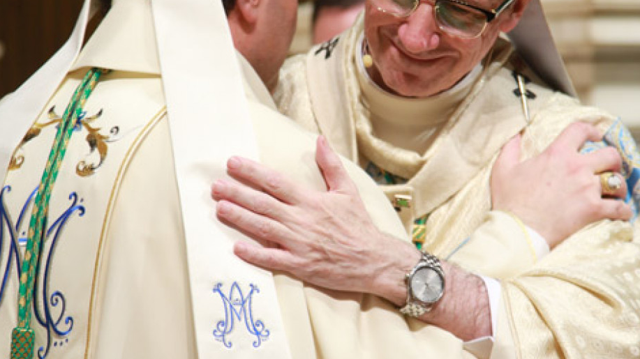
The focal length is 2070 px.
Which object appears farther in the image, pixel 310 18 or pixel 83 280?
pixel 310 18

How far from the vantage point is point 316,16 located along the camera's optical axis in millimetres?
9375

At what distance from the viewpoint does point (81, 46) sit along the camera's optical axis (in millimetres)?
4702

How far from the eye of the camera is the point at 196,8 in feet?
15.2

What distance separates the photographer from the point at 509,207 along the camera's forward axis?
5.68 m

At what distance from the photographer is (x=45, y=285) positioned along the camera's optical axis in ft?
13.6

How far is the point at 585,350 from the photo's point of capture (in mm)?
5005

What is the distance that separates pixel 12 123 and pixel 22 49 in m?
4.76

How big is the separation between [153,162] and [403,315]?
2.32 ft

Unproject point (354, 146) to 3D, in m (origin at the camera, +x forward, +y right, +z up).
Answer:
(6.12, 0.10, 0.10)

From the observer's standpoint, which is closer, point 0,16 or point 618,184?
point 618,184

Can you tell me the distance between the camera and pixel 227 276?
414 centimetres

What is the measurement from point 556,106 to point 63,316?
94.4 inches

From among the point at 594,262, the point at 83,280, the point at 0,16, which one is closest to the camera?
the point at 83,280

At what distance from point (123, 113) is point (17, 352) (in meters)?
0.56

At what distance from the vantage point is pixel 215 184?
420 cm

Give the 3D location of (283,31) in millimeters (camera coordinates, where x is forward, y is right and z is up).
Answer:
(5429, -95, 390)

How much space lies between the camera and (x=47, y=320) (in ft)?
13.6

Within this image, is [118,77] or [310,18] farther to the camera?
[310,18]

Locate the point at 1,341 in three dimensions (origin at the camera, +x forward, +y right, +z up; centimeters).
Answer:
(423, -65, -33)

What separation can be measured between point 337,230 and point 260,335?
15.2 inches

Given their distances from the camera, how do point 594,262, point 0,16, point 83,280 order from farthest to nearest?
1. point 0,16
2. point 594,262
3. point 83,280

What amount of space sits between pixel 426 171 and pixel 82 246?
6.70 feet
